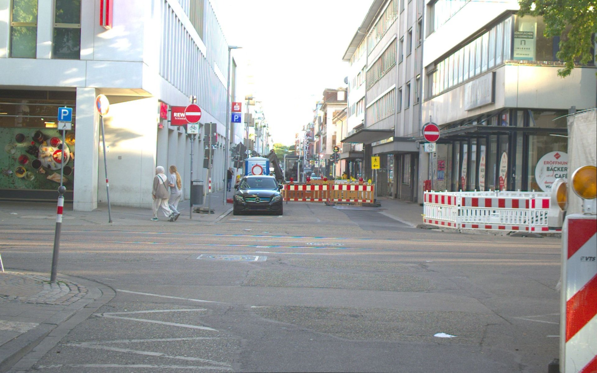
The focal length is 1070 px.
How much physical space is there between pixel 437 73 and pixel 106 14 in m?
22.9

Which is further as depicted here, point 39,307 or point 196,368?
point 39,307

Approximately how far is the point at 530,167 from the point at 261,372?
26.7m

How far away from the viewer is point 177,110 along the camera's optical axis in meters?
40.3

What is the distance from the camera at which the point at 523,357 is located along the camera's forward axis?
9.30m

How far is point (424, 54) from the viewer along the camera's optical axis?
56828mm

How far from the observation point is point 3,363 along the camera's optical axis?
8131 millimetres

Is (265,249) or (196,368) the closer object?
(196,368)

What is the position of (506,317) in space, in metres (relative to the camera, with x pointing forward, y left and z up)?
(12.03, -2.37, -1.51)

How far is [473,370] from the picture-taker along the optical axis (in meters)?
8.57

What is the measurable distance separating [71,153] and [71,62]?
4690 millimetres

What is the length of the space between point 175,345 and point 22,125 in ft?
105

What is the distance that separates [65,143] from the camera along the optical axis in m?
36.6

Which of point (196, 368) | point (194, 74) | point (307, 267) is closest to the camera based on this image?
point (196, 368)

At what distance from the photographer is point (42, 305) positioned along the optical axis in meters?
11.5

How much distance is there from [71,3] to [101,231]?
11069 mm

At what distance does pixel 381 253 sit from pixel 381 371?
1278cm

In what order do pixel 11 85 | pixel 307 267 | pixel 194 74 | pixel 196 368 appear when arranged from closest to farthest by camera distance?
pixel 196 368 < pixel 307 267 < pixel 11 85 < pixel 194 74

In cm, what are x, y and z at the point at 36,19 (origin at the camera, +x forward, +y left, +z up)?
(3350, 818, 510)

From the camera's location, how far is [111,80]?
1296 inches

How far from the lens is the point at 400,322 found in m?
11.2

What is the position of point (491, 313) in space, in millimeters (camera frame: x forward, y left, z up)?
(12358, -2261, -1503)

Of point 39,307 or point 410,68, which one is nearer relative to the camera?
point 39,307
